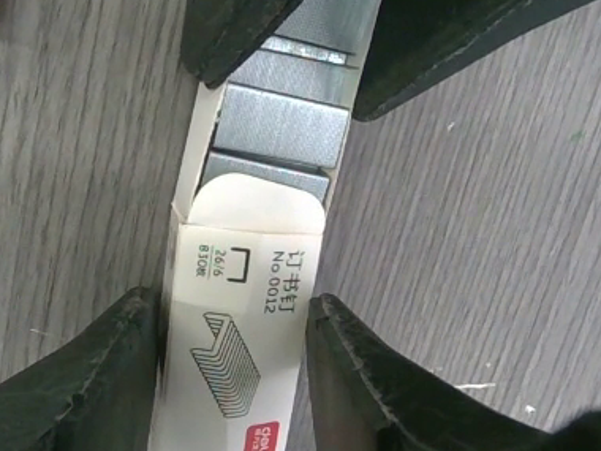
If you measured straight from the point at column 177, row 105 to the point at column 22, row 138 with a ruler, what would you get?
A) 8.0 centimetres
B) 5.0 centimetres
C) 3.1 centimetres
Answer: C)
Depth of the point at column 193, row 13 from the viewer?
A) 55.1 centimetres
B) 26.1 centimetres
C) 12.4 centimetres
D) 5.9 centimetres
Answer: C)
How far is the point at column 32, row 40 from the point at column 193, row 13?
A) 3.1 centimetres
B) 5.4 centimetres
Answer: A)
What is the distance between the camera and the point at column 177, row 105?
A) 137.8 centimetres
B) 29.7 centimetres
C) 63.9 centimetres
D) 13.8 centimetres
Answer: D)
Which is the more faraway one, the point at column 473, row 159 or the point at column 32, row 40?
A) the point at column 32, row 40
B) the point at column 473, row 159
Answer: B)
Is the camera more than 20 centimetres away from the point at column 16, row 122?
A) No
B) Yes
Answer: A)
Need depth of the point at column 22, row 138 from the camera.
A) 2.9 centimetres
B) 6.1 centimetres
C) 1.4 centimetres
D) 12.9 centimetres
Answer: D)
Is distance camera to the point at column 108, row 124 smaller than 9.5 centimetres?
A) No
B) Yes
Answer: A)
